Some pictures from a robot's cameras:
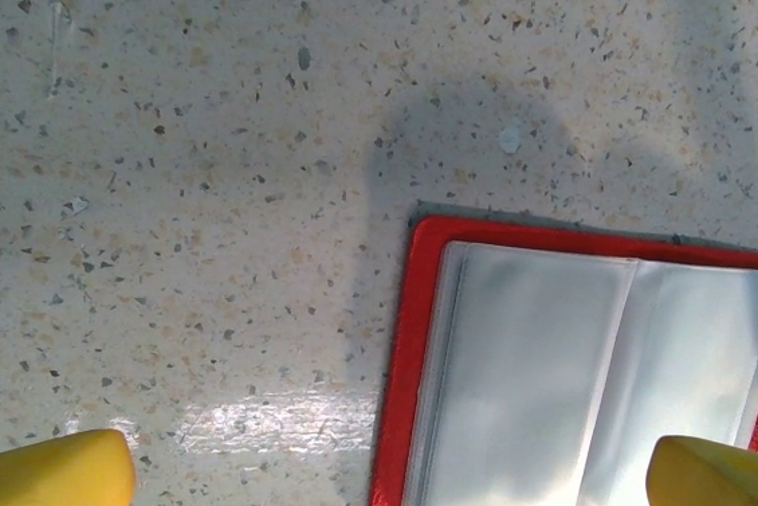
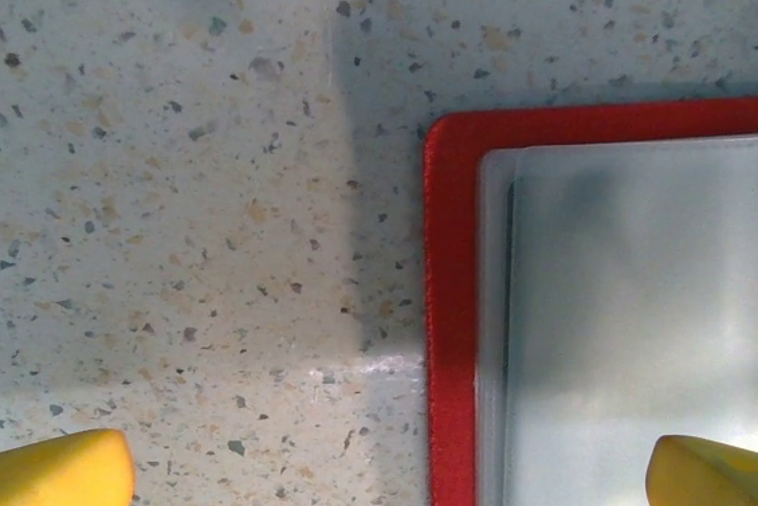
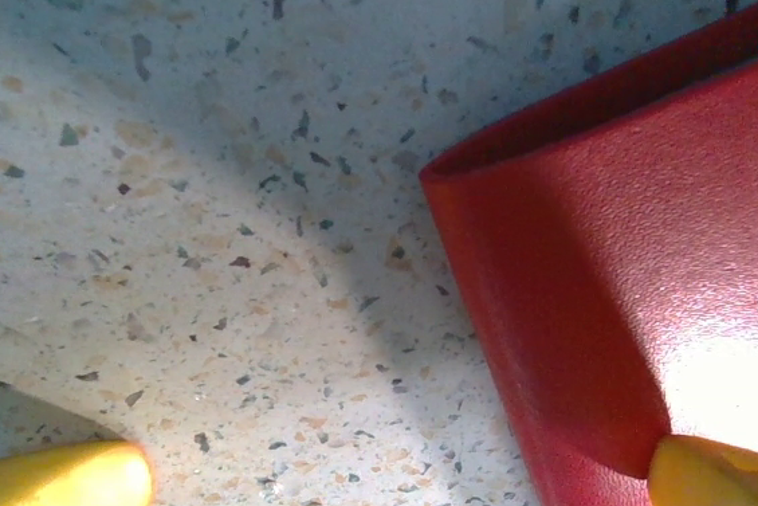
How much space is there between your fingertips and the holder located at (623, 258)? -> Roughly 5.3 cm
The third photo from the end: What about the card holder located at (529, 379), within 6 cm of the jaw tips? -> No
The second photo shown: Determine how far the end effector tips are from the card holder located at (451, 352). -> Roughly 2.7 cm
